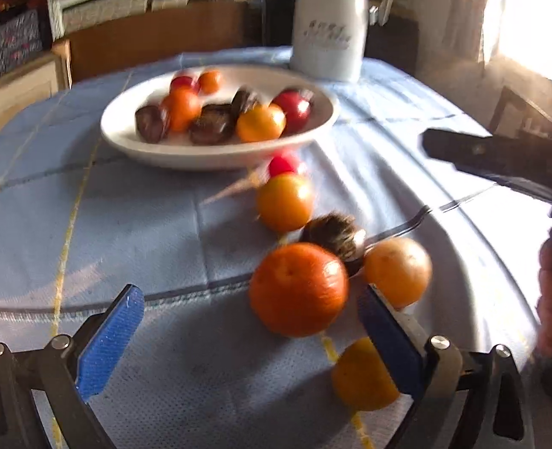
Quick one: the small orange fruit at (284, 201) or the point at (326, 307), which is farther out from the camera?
small orange fruit at (284, 201)
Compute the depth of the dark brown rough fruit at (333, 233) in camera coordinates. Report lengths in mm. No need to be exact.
148
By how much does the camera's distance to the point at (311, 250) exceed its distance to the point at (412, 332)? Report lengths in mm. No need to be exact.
46
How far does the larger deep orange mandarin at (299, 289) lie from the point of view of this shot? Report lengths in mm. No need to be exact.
109
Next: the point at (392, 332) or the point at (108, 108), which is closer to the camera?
point at (392, 332)
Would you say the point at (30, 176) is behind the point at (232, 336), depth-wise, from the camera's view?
yes
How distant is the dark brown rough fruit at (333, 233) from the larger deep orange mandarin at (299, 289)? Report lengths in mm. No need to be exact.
50
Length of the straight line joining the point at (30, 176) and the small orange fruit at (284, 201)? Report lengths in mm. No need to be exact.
285
